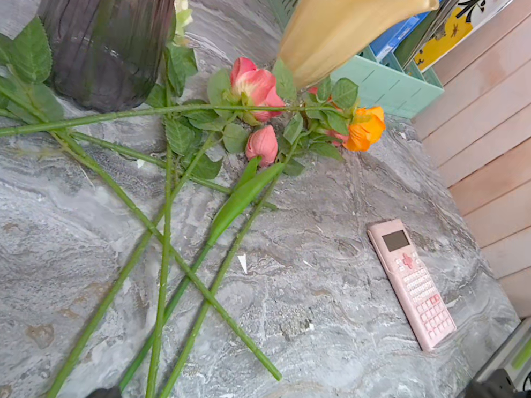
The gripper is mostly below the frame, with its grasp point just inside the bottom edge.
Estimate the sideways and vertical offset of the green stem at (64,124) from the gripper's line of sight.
Correction is 7.2 inches left and 0.1 inches up.

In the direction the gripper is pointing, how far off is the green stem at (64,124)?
8.7 inches along the approach axis.

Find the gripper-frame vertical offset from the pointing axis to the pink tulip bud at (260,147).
It's 2.0 inches down.

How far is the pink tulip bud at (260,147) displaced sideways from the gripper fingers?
Around 1.4 inches left.

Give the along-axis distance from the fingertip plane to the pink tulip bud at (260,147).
I'd say 12.5 inches.

